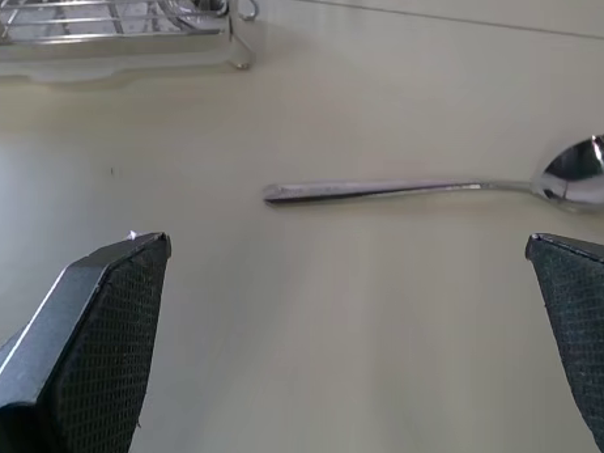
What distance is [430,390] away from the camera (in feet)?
0.598

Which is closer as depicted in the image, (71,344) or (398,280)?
(71,344)

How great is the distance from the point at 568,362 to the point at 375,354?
10.5cm

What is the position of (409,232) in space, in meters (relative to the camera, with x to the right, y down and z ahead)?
(0.047, 0.003, 0.229)

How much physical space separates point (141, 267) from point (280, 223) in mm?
150

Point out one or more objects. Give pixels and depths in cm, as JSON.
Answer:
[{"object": "spoon", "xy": [462, 183], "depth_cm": 24.3}]

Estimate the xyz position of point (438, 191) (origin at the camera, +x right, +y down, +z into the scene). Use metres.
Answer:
(0.063, -0.016, 0.243)

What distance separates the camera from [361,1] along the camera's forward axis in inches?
14.16

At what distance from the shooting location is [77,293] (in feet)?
0.227

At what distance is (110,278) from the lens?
0.242ft

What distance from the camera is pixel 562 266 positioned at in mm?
96

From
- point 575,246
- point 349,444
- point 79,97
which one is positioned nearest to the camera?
point 575,246

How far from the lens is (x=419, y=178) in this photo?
249 mm

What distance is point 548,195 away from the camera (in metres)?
0.237

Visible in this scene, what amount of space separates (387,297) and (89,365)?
0.513ft

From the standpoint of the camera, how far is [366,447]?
173 millimetres

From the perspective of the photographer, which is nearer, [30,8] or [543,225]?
[543,225]

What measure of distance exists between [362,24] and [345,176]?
0.470ft
